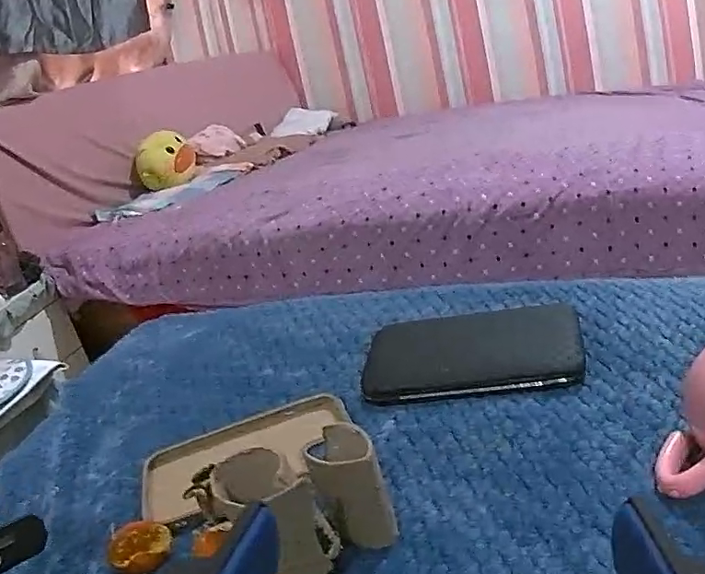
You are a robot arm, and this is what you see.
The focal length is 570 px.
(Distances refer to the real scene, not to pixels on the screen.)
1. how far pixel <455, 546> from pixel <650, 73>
2.78 meters
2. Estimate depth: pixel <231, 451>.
0.37 meters
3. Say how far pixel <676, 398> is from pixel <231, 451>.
0.29 meters
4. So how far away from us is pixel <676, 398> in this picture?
0.30 meters
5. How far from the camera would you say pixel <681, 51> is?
2.24 meters
